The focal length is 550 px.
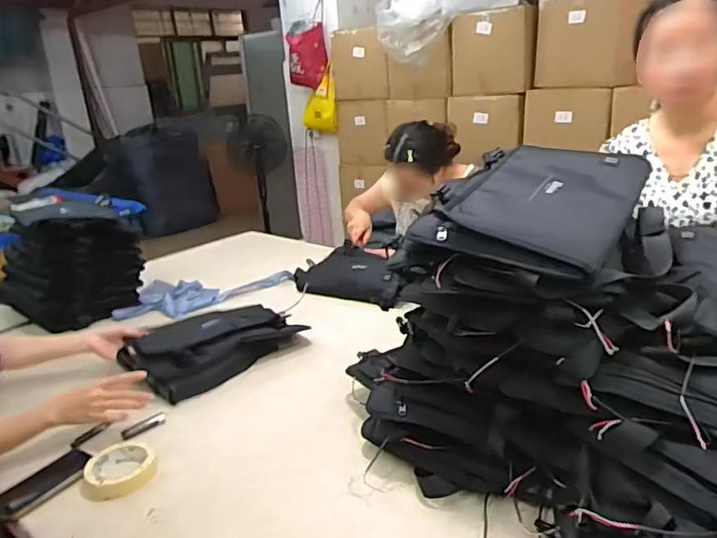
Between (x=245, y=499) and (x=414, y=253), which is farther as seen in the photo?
(x=414, y=253)

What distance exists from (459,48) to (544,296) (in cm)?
226.7

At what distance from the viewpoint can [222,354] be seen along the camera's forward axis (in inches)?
42.81

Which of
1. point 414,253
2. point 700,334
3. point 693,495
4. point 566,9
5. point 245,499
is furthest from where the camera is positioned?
point 566,9

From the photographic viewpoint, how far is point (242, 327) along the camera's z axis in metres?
1.140

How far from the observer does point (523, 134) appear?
2581 mm

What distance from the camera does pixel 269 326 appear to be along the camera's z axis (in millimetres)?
1150

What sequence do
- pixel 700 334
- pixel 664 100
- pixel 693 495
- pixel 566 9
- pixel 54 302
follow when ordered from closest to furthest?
pixel 693 495 < pixel 700 334 < pixel 664 100 < pixel 54 302 < pixel 566 9

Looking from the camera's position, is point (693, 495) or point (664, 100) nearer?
point (693, 495)

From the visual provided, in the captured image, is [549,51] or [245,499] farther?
[549,51]

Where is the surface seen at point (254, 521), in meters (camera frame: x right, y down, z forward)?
(-0.126, 0.306, 0.672)

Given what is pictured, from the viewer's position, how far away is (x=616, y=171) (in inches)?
31.59

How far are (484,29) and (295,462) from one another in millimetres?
2328

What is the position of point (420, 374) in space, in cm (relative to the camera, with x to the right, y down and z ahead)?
(9.4, 15.9, 84.1)

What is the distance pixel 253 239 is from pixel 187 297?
0.524m

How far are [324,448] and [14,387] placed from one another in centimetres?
58.5

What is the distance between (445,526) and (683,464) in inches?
12.29

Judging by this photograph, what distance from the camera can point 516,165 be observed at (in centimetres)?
84.8

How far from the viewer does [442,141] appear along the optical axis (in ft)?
5.221

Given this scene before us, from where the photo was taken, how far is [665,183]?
1.129m

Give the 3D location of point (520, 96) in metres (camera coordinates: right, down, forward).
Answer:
(0.752, -0.800, 2.576)

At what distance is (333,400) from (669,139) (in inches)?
32.85

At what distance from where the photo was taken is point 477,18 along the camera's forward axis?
253.7 cm
